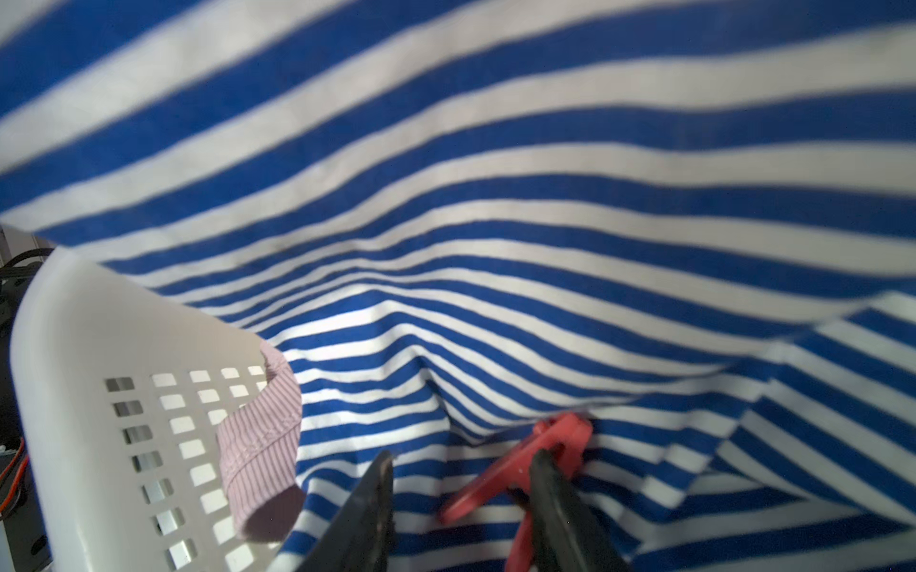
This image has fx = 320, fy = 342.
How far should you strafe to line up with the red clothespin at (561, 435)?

Right: 2.7 centimetres

